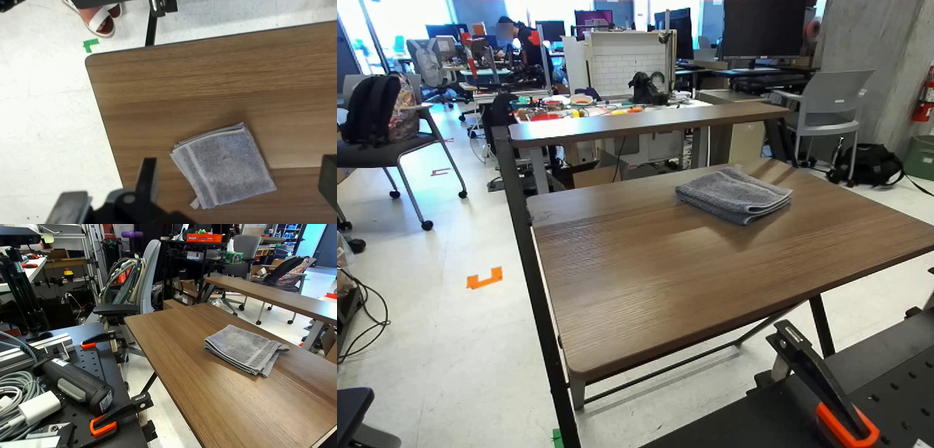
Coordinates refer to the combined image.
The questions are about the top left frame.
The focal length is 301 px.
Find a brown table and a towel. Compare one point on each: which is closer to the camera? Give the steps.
Brown table: pixel (296, 88), depth ~ 54.7 cm
Towel: pixel (228, 167), depth ~ 61.0 cm
Compare the depths: 54.7 < 61.0
Closer: brown table
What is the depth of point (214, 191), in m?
0.642
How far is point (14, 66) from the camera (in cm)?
142.6
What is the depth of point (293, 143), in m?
0.599
